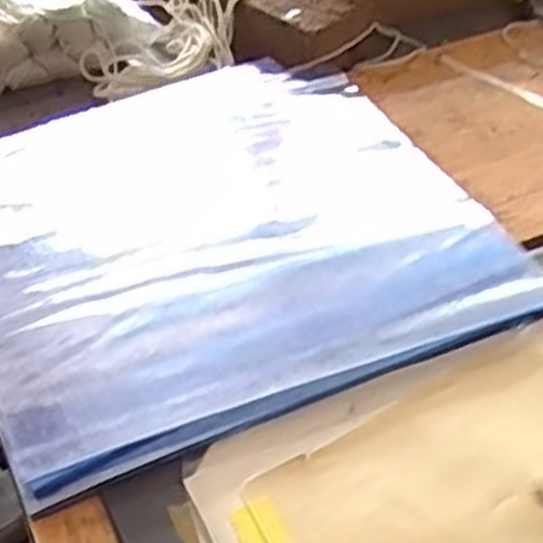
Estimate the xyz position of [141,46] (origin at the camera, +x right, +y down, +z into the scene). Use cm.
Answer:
(-10.5, -18.2, 69.6)

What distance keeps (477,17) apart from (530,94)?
0.163 m

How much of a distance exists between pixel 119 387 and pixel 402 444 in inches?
5.63

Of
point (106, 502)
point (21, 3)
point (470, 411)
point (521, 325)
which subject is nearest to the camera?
point (106, 502)

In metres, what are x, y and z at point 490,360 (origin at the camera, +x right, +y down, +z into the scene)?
(0.117, 0.048, 0.477)

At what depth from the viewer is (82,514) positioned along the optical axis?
404 millimetres

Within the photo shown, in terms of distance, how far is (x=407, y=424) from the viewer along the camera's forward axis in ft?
1.444

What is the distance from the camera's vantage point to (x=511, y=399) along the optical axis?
456 millimetres

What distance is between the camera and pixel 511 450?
432 mm

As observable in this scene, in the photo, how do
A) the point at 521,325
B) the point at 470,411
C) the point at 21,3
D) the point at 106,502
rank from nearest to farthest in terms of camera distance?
the point at 106,502 → the point at 470,411 → the point at 521,325 → the point at 21,3

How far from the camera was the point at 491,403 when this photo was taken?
0.453 m

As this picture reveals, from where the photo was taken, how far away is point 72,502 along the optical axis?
40.6 cm

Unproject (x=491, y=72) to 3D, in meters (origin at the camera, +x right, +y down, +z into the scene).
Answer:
(0.174, -0.158, 0.705)

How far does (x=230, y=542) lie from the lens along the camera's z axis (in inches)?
15.46

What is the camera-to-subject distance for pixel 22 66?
67.3 cm

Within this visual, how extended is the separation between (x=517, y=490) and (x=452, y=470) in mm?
30

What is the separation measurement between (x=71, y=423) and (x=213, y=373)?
0.076m

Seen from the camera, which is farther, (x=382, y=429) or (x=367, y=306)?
(x=367, y=306)

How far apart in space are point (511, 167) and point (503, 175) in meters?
0.013

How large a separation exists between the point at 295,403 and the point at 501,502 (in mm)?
106

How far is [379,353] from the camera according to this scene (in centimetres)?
46.2

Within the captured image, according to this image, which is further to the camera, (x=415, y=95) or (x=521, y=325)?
(x=415, y=95)
